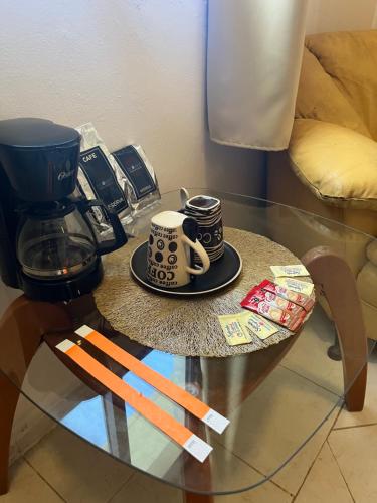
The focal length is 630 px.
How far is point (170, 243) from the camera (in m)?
0.948
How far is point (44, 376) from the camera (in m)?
0.931
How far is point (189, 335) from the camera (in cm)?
90.9
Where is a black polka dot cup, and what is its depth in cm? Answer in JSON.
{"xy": [174, 250], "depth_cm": 95.3}
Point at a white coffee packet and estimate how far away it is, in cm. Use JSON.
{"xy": [101, 177], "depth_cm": 113.1}
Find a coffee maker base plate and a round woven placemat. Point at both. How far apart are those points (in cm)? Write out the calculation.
Coffee maker base plate: at (63, 285), depth: about 95.2 cm
Round woven placemat: at (193, 311), depth: about 94.5 cm
Offset across the image: about 20.0 cm
Depth offset = 95.2 - 94.5 = 0.7 cm
Straight-line distance = sqrt(offset across the image^2 + depth offset^2) = sqrt(20.0^2 + 0.7^2) = 20.0 cm
